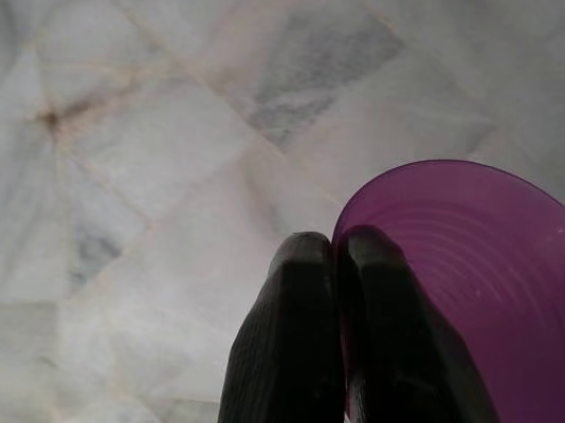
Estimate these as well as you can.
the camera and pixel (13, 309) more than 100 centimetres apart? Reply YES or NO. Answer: NO.
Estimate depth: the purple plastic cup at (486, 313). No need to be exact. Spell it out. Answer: Thirteen centimetres.
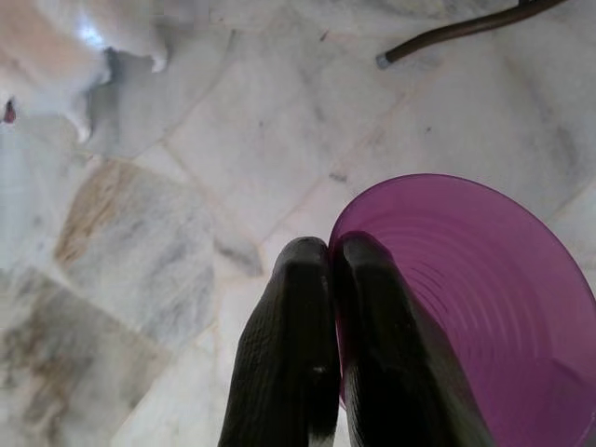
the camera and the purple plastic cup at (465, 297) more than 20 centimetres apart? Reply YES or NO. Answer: NO.
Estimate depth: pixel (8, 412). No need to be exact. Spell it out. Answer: Eighty-eight centimetres.
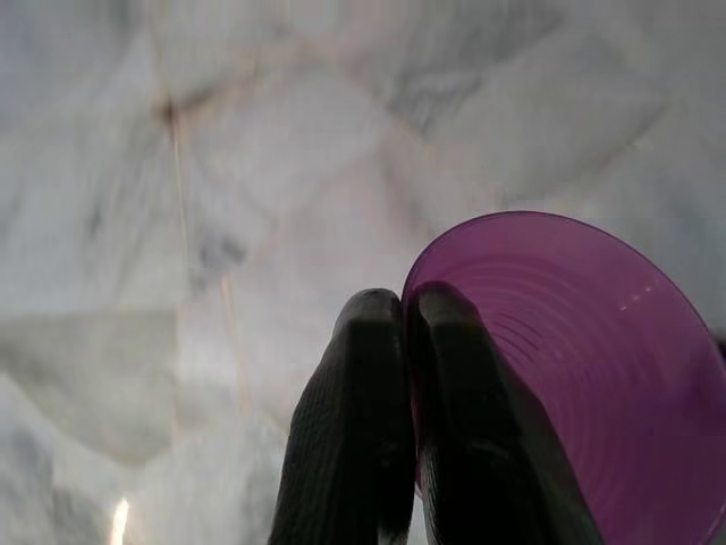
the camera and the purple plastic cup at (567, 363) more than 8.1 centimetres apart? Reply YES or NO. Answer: YES.
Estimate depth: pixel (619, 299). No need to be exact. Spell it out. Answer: Twelve centimetres.
